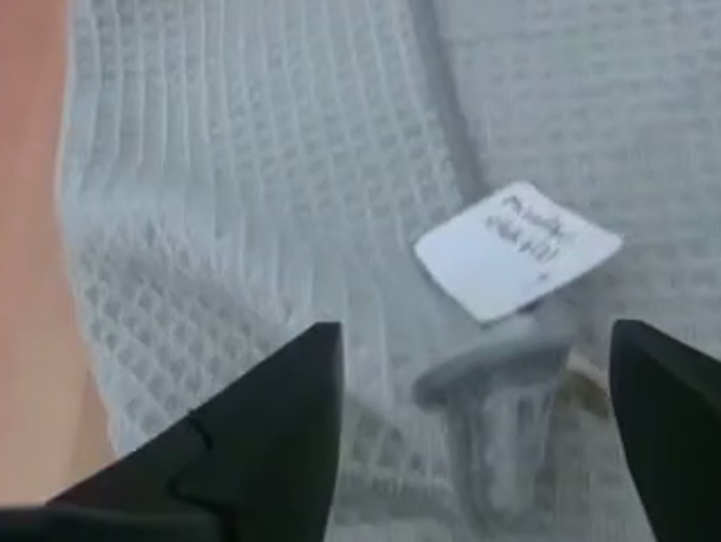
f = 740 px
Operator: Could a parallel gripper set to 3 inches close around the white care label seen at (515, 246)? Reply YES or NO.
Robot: YES
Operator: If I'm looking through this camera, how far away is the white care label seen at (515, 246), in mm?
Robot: Its depth is about 182 millimetres.
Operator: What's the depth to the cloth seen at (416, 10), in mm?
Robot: It's roughly 225 millimetres from the lens.
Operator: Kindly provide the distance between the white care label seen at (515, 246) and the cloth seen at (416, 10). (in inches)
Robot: roughly 3.4 inches
